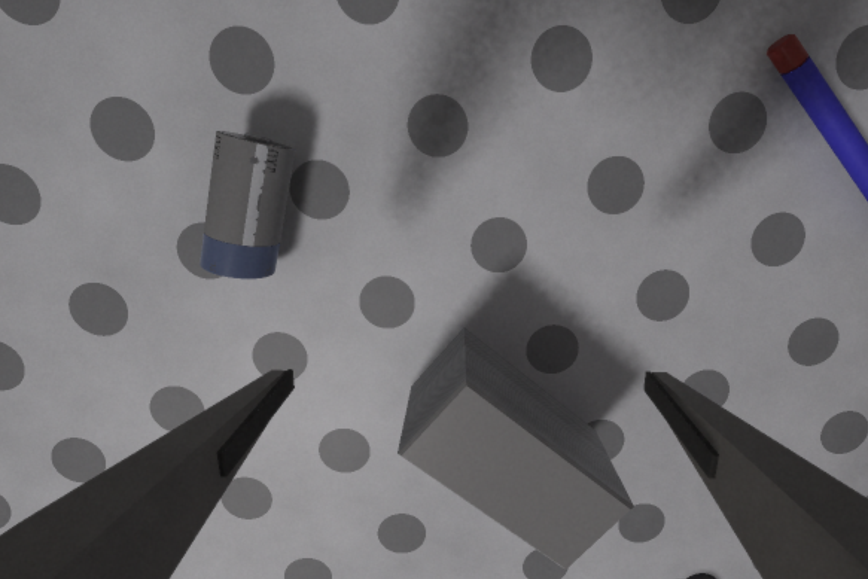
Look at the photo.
State the distance between the gripper fingertips and the battery located at 246,206. Answer in cm. Reply in plain English. My estimate: 9.9 cm.
How much reach is still needed along the approach axis to get level with the block located at 511,451? Answer in cm. Reply in plain English. The block located at 511,451 is 1.7 cm ahead.
how far to the pen located at 844,137 from gripper tips in each direction
Answer in cm. Reply in plain English. 14.8 cm right, 7.1 cm up and 6.1 cm forward, gripper frame.
In this picture, the block located at 511,451 is left of the gripper or right? Reply in plain English. I'd say right.
what's the forward distance to the spot at pixel 676,167 from the fingertips along the approach axis
Answer in cm. Reply in plain English. Roughly 6.8 cm.
how far left-right is the spot at pixel 26,75 relative to the hand
Answer in cm. Reply in plain English. Around 16.7 cm left.
